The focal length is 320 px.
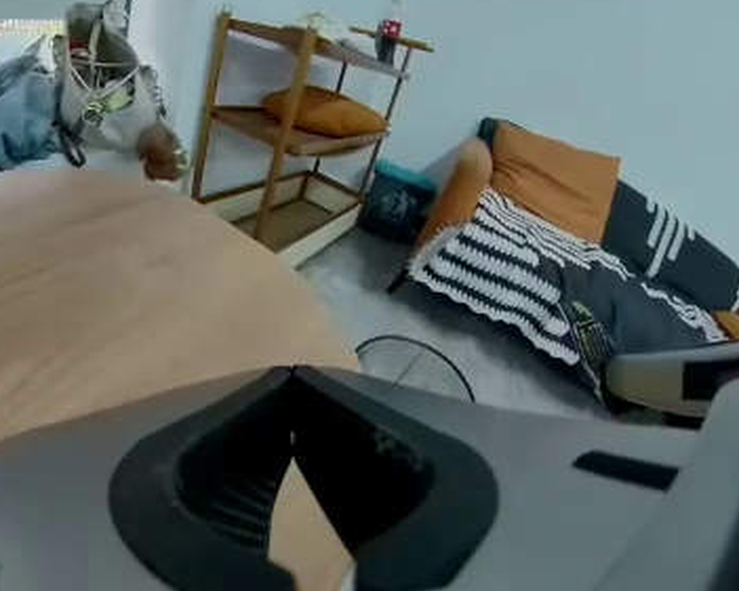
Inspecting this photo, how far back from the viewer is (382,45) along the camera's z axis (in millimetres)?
788

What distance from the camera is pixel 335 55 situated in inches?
20.98

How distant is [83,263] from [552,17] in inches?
64.46

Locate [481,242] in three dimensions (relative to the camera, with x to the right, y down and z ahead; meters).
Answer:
(0.307, -0.134, 0.876)

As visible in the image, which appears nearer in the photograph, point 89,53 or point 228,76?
point 89,53

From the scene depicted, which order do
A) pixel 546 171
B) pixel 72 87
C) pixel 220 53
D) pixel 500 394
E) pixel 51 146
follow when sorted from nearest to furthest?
pixel 72 87, pixel 51 146, pixel 220 53, pixel 500 394, pixel 546 171

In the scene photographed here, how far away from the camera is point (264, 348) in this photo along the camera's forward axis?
0.229 metres

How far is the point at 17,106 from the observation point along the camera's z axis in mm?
225

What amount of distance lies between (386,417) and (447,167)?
4.828 feet

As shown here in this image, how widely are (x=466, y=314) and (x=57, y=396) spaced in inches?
47.41

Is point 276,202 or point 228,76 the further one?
point 276,202

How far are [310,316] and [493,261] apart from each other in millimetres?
729

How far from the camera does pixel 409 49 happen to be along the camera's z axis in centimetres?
90.6

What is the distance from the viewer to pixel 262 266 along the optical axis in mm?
290

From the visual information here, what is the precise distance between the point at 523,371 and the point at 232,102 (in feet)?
4.036

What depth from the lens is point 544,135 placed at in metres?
1.207

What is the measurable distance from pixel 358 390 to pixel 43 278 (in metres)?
0.250

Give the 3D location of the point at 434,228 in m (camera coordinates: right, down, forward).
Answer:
(0.185, -0.181, 0.888)

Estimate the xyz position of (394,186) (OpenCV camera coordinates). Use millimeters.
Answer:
(116, -442, 1275)

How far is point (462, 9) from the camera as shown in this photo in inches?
39.43

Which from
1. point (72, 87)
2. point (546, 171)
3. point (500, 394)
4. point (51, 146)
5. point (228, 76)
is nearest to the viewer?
point (72, 87)

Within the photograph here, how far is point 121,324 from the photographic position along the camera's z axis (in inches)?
7.15

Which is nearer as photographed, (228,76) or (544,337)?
(228,76)
